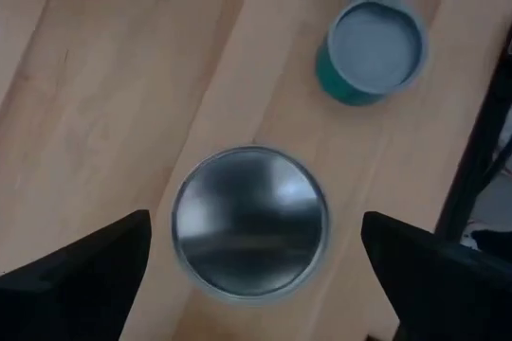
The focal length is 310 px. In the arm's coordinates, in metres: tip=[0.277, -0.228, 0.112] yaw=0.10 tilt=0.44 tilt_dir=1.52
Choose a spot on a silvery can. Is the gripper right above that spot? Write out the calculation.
Silvery can: pixel (249, 223)
Spot straight below the gripper: (255, 223)
Offset right in the image ~ -0.002 m
Offset up in the image ~ 0.000 m
Image right, in the arm's axes = (cos(yaw), sin(yaw)) = (cos(0.10), sin(0.10)) = (0.995, 0.100)
Image up, in the arm's axes = (-sin(yaw), cos(yaw)) = (-0.100, 0.995)
Move = offset right * image right + offset up * image up = -0.002 * (0.995, 0.100) + 0.000 * (-0.100, 0.995) = (-0.002, 0.000) m
Goal = tip + move = (0.277, -0.228) + (-0.002, 0.000) = (0.275, -0.228) m
Distance to move = sqrt((-0.002)**2 + 0.000**2) = 0.002 m
Lined up (within 0.02 m)? 0.002 < 0.02, so yes
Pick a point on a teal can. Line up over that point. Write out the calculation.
Teal can: pixel (373, 52)
Spot straight below the gripper: (255, 223)
Offset right in the image ~ 0.089 m
Offset up in the image ~ 0.110 m
Image right, in the arm's axes = (cos(yaw), sin(yaw)) = (cos(0.10), sin(0.10)) = (0.995, 0.100)
Image up, in the arm's axes = (-sin(yaw), cos(yaw)) = (-0.100, 0.995)
Move = offset right * image right + offset up * image up = 0.089 * (0.995, 0.100) + 0.110 * (-0.100, 0.995) = (0.078, 0.118) m
Goal = tip + move = (0.277, -0.228) + (0.078, 0.118) = (0.355, -0.110) m
Distance to move = sqrt(0.078**2 + 0.118**2) = 0.141 m
Lined up already (within 0.02 m)? 0.141 >= 0.02, so no
